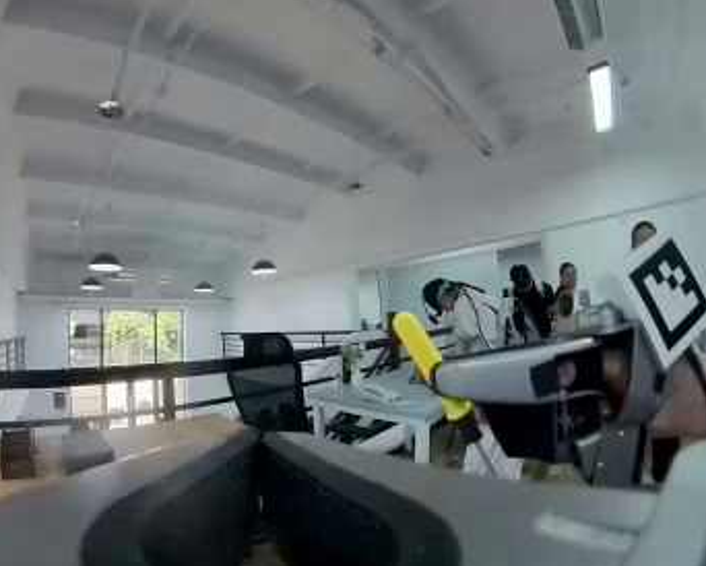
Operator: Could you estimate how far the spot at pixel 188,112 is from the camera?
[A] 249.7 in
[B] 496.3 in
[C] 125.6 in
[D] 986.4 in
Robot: [C]
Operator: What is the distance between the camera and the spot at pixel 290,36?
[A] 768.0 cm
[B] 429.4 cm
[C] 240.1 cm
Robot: [C]
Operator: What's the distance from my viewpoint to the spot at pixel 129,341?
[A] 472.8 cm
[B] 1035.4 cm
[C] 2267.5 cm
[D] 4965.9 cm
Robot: [A]
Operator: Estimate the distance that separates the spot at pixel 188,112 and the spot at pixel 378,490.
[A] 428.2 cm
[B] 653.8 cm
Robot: [A]
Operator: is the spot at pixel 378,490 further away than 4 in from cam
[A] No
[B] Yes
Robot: [A]
